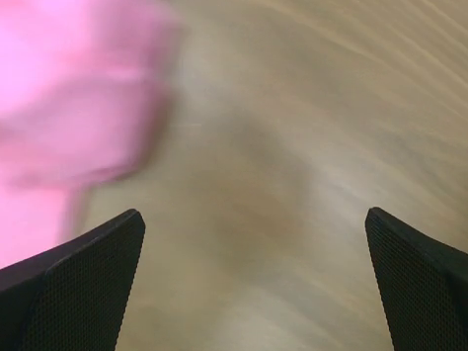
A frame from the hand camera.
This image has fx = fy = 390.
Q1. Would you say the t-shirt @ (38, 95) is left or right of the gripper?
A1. left

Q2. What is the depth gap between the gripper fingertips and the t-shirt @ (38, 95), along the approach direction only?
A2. ~129mm

